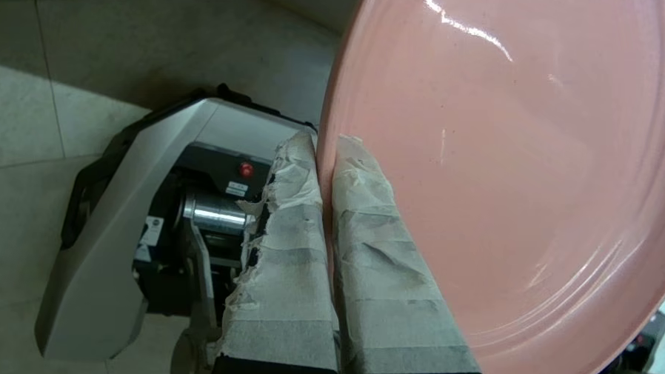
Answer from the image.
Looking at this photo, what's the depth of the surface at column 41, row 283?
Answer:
104.2 centimetres
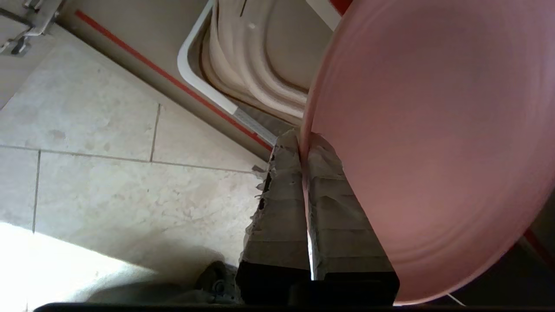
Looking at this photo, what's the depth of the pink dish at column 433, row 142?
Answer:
20.1 centimetres
